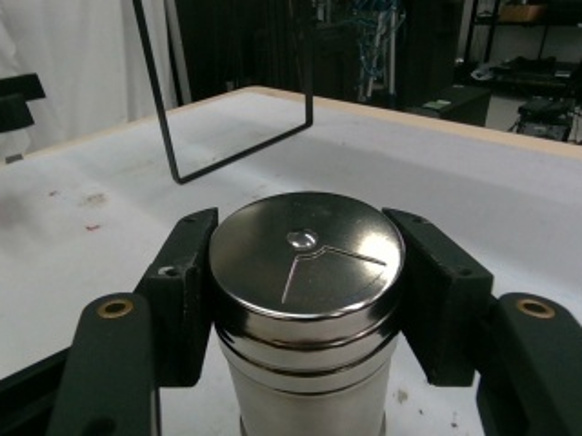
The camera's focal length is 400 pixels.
Prompt: Determine the distance from pixel (75, 309) to the flat lid @ (306, 273).
Response: 21.6 cm

Prompt: Say which is more distant from the camera: the flat lid @ (306, 273) or pixel (66, 289).
Response: pixel (66, 289)

Prompt: distance from camera to pixel (473, 122)?
Response: 170.9 cm

Prompt: Depth to pixel (244, 171), please.
Response: 39.5 cm

